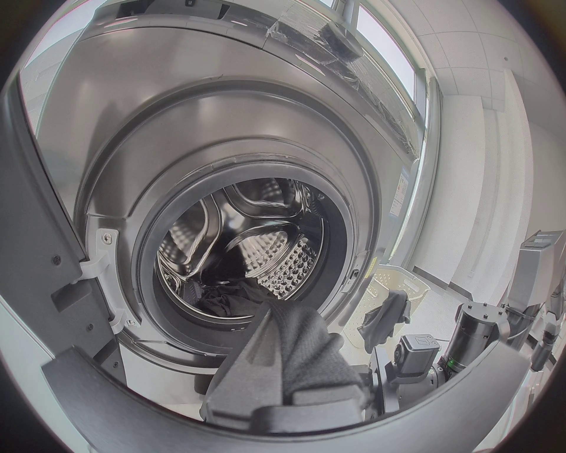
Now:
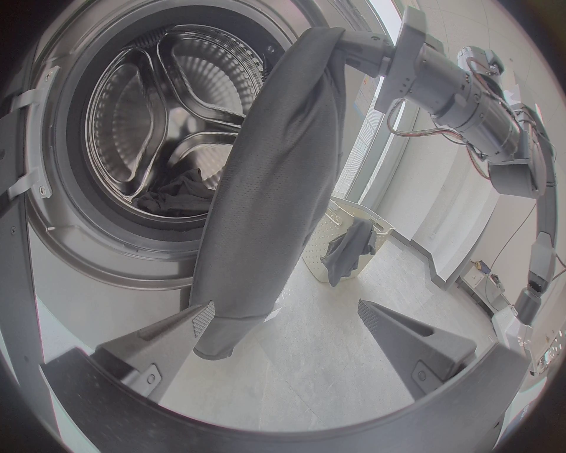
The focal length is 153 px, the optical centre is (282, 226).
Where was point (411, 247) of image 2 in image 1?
[451, 290]
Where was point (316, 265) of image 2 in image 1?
[353, 334]
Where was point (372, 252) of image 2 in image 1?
[407, 320]
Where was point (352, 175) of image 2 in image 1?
hidden
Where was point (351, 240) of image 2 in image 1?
[387, 311]
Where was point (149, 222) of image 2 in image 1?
[217, 326]
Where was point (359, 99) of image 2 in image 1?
[393, 206]
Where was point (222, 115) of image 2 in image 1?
[267, 209]
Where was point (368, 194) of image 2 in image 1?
[402, 242]
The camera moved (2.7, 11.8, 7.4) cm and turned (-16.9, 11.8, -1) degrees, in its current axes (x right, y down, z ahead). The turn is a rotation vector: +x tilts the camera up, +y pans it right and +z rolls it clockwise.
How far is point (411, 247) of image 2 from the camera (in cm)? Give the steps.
Match in image 1: (451, 290)
Lens distortion: too large to triangulate
Estimated depth ≈ 191.4 cm
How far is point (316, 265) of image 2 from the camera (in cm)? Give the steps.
Match in image 1: (353, 334)
Lens distortion: too large to triangulate
Estimated depth ≈ 68.7 cm
